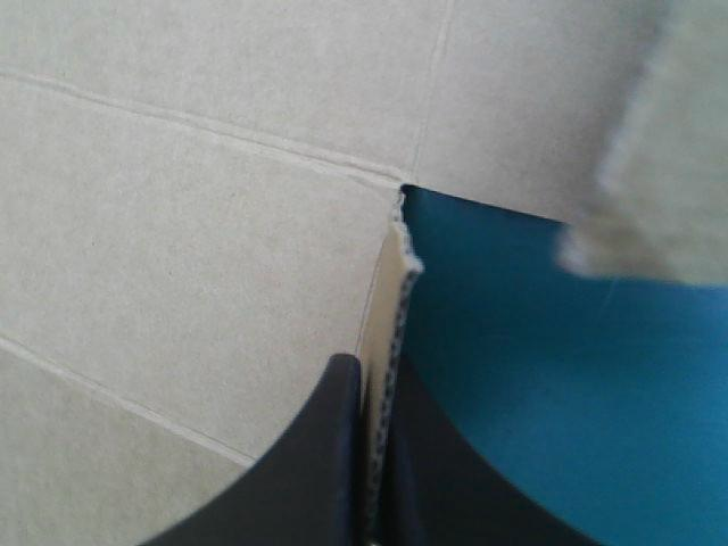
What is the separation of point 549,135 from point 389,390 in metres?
0.087

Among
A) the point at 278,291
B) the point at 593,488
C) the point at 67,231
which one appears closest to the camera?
the point at 593,488

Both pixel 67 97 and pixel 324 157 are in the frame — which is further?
pixel 67 97

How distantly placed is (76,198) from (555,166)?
0.580 ft

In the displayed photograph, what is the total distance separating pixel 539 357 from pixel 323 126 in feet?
0.310

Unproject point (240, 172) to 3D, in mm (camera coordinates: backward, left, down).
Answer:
(-190, 41, -25)

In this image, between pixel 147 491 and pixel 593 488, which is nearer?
pixel 593 488

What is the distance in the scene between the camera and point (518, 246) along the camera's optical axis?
0.158 meters

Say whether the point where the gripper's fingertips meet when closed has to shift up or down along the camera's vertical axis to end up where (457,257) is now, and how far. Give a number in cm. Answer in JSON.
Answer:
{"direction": "up", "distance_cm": 2.9}

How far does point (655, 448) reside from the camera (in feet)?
0.496

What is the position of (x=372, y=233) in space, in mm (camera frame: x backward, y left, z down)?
(-174, -3, -4)

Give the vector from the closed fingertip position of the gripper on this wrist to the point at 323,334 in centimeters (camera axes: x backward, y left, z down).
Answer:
(-6.3, 1.4, -0.3)

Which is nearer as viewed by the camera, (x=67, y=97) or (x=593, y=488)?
(x=593, y=488)

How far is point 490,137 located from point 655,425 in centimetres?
8.9

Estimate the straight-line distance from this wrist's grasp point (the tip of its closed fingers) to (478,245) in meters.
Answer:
0.061

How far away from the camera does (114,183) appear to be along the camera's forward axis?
212mm

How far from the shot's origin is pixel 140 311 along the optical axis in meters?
0.215

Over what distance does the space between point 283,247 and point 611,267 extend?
0.100 metres

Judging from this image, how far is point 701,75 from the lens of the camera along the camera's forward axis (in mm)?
135

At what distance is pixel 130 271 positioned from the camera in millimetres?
215

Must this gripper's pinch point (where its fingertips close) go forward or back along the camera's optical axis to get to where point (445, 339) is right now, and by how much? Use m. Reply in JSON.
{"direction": "forward", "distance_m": 0.047}

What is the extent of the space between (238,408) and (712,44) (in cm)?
17.9

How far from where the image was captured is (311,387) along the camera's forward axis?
7.47 inches

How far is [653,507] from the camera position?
6.04 inches

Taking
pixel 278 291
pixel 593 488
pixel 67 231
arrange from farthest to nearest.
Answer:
pixel 67 231 → pixel 278 291 → pixel 593 488

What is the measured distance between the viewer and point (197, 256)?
0.661 ft

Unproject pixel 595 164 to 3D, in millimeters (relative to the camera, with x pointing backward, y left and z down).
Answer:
(-147, -61, -21)
